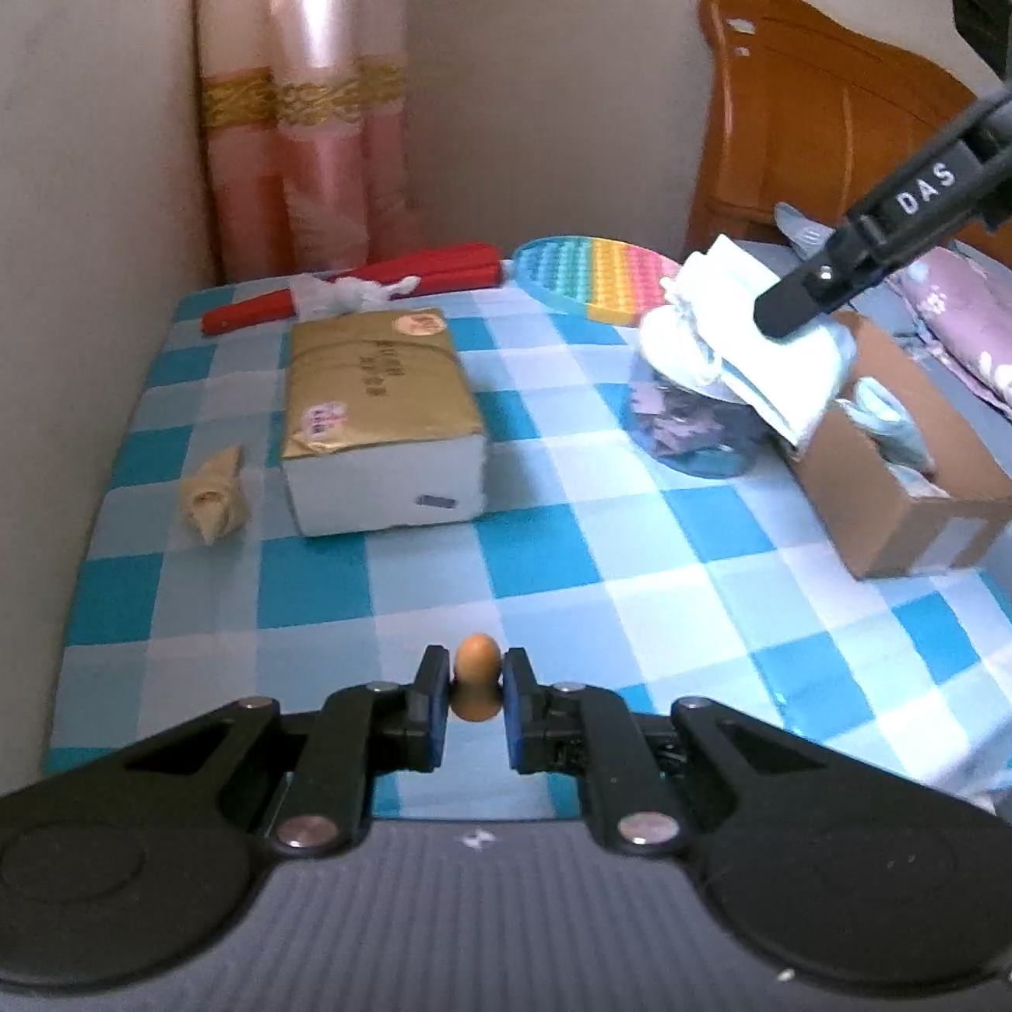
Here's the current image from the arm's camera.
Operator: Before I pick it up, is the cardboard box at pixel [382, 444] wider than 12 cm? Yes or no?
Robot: no
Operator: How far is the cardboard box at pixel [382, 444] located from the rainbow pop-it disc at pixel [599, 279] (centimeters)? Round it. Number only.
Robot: 37
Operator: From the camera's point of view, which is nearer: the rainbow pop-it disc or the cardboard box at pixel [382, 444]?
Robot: cardboard box
